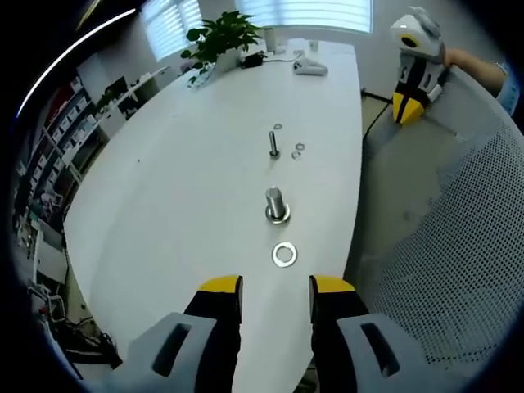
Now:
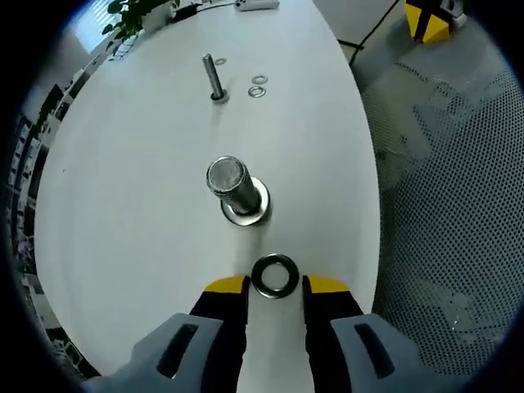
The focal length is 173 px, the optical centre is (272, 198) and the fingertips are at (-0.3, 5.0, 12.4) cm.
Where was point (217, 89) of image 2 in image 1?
[274, 149]
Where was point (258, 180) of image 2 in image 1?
[286, 204]
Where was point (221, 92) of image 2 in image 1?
[276, 151]
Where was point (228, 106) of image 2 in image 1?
[278, 161]
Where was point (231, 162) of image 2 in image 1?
[276, 189]
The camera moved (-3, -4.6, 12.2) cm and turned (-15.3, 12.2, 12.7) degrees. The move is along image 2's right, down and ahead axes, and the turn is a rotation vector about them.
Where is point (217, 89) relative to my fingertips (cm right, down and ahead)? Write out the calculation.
In image 1: (274, 149)
Lens distortion: too large to triangulate
Estimated depth ≈ 15.0 cm
Right of the camera ≈ -5.9 cm
Down from the camera ≈ -11.6 cm
From the fingertips = (right, down, depth) − fingertips = (-5.9, -11.6, 15.0) − (-0.3, 5.0, 12.4) = (-5.6, -16.6, 2.6) cm
Between the fingers? no
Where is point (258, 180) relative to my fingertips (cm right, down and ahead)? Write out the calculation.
In image 1: (286, 204)
Lens distortion: too large to triangulate
Estimated depth ≈ 14.1 cm
Right of the camera = (x − centre x) × depth / focal length = (258 − 272) × 14.1 / 173 = -1.1 cm
Down from the camera = (y − centre y) × depth / focal length = (180 − 198) × 14.1 / 173 = -1.5 cm
From the fingertips = (right, down, depth) − fingertips = (-1.1, -1.5, 14.1) − (-0.3, 5.0, 12.4) = (-0.8, -6.5, 1.7) cm
Between the fingers? no
